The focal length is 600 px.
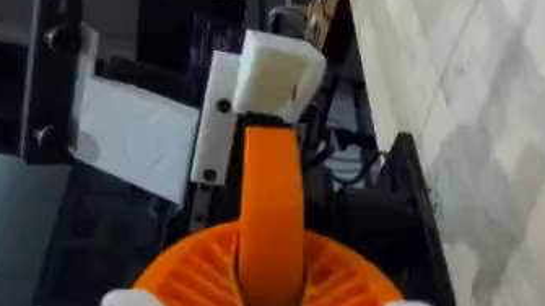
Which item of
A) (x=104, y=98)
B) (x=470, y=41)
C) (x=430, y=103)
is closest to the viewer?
(x=104, y=98)

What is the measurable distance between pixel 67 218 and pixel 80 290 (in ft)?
1.549

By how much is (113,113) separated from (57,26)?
6.2 cm

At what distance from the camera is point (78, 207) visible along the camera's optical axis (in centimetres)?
357.4

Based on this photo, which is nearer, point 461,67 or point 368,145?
point 461,67

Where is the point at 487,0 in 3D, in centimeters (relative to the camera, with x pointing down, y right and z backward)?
(-11.1, 15.8, -45.2)

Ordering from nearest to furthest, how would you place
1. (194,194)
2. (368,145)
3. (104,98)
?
(194,194)
(104,98)
(368,145)

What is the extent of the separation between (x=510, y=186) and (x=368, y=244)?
0.127 metres

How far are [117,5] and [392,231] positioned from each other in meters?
3.061

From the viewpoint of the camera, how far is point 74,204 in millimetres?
3580

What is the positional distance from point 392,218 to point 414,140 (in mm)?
104

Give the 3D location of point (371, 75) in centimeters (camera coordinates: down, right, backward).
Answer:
(-9.0, 11.6, -70.9)

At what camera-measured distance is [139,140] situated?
14.29 inches

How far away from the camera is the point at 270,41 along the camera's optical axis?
0.289 m

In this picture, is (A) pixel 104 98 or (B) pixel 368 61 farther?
(B) pixel 368 61

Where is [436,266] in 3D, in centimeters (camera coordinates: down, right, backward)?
(8.3, 12.0, -43.3)

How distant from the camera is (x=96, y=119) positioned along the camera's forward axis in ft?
1.221

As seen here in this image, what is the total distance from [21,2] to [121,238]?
1.412 m

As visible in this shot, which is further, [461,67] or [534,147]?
[461,67]

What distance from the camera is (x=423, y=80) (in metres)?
0.547

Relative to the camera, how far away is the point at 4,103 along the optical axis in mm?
3134

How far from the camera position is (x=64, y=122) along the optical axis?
380 millimetres

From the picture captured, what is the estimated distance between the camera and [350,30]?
4.832ft
